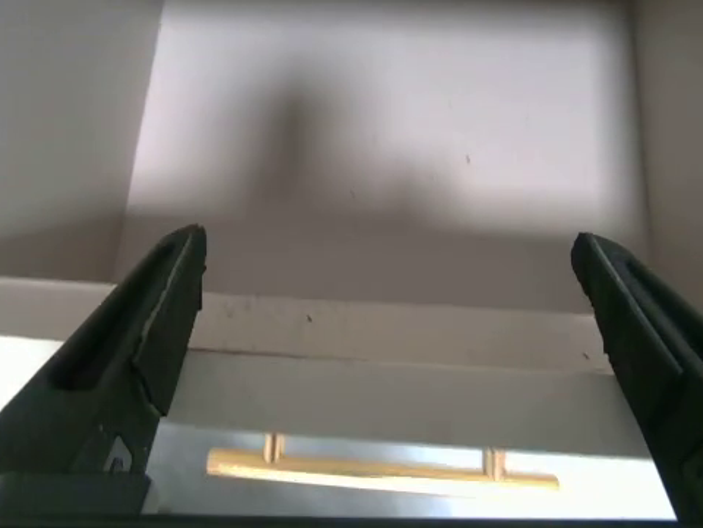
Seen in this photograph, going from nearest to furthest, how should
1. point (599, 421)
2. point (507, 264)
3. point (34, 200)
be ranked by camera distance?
1. point (599, 421)
2. point (34, 200)
3. point (507, 264)

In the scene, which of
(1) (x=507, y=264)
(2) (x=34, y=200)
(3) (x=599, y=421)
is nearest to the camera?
(3) (x=599, y=421)

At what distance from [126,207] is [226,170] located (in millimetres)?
64

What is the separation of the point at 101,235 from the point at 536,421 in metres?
0.246

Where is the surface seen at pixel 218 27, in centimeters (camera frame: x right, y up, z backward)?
(-9.0, 16.0, -32.3)

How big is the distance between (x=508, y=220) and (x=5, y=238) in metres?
0.262

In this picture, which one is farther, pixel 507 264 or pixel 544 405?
pixel 507 264

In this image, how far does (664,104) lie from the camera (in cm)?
28.3

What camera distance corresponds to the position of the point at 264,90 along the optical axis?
316 millimetres

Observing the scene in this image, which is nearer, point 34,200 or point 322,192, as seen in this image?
point 34,200

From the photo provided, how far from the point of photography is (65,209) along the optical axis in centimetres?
23.8

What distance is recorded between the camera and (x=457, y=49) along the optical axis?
1.033ft

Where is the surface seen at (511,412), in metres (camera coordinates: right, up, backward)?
(0.039, -0.037, -0.118)

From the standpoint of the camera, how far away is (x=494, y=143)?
305 mm

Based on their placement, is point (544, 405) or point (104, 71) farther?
point (104, 71)

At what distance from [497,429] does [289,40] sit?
28.8cm

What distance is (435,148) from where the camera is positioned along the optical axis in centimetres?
30.6

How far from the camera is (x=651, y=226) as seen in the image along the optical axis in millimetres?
289

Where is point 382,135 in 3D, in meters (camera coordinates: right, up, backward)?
(0.020, 0.083, -0.308)

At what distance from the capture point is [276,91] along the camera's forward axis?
0.315 m

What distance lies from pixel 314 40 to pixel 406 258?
0.159 metres

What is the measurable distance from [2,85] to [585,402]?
0.246 metres

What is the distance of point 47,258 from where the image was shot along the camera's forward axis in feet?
0.745
